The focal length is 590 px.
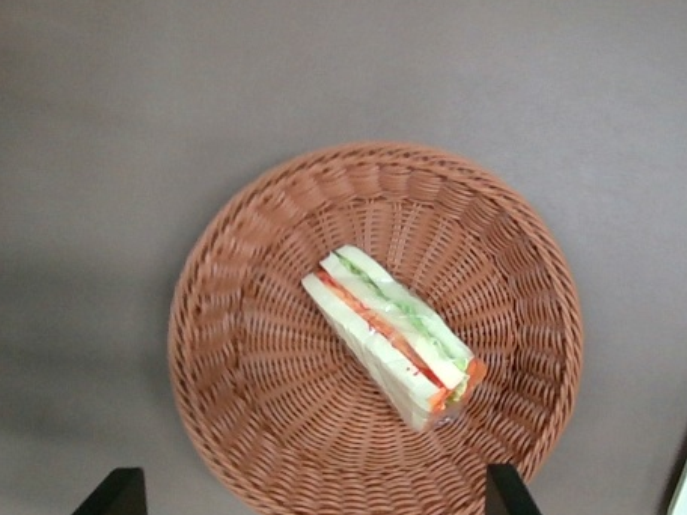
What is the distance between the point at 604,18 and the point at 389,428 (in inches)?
14.10

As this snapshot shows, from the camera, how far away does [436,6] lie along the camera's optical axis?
441 mm

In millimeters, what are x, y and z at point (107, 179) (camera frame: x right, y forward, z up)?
(-176, 455, 58)

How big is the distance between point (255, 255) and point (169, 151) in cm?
10.2

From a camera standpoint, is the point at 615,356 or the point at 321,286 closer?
the point at 321,286

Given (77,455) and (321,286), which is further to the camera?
(77,455)

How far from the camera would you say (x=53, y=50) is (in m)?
0.447

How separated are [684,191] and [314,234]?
0.299m

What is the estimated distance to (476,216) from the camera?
0.427 metres

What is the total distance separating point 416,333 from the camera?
0.359m

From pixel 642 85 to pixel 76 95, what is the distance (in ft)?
1.412

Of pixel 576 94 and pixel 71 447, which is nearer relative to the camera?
pixel 576 94

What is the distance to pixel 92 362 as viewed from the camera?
469 mm

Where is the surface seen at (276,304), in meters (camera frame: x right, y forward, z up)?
(-0.050, 0.450, -0.037)

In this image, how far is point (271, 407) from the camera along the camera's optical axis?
459 millimetres

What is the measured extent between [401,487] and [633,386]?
0.211 m

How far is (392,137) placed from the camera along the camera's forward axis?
0.450 metres

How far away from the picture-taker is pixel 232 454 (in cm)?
42.8

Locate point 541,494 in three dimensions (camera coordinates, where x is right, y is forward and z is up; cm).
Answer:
(16.9, 47.7, -20.2)

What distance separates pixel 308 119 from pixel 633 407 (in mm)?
356

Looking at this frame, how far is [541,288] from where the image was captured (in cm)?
42.1
